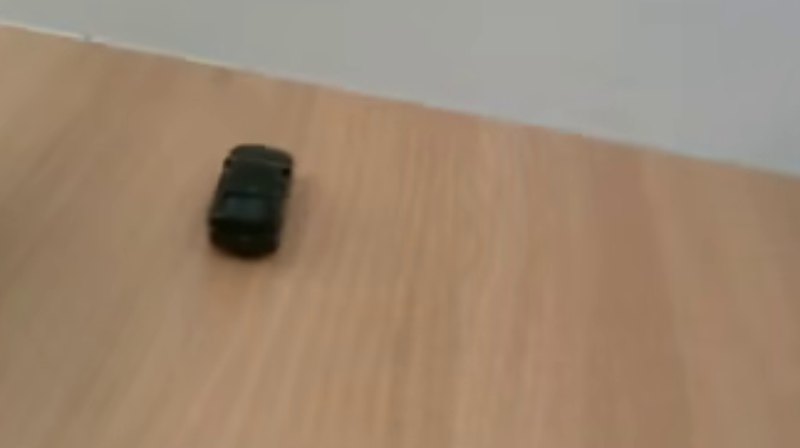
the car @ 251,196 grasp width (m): 0.027
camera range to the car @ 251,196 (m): 0.363
